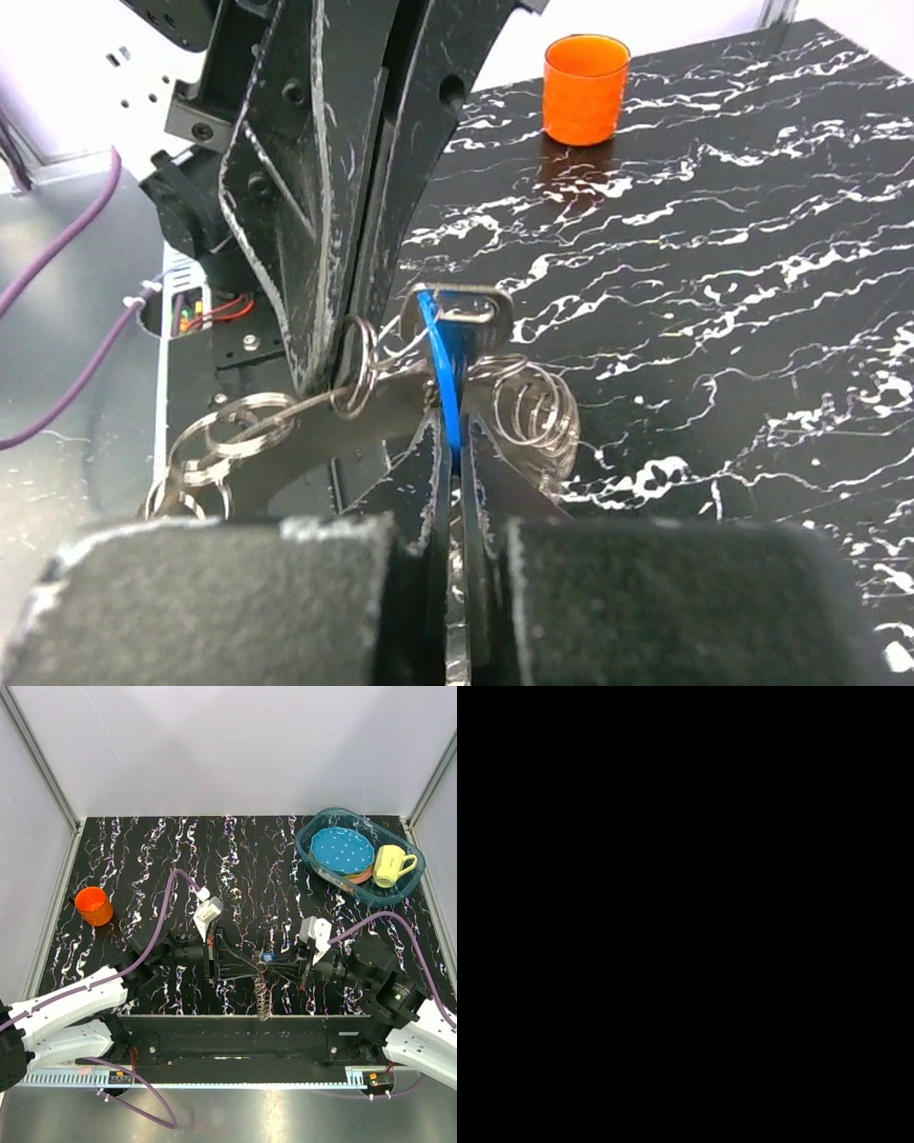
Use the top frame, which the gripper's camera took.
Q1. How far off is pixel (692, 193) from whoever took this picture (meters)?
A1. 0.564 m

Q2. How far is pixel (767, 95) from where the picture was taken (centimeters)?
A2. 65.9 cm

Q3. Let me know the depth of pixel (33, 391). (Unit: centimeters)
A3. 47.2 cm

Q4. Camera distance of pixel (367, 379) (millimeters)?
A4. 132 mm

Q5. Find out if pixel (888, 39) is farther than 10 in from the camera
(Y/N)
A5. Y

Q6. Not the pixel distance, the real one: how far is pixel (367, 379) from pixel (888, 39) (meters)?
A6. 0.863 m

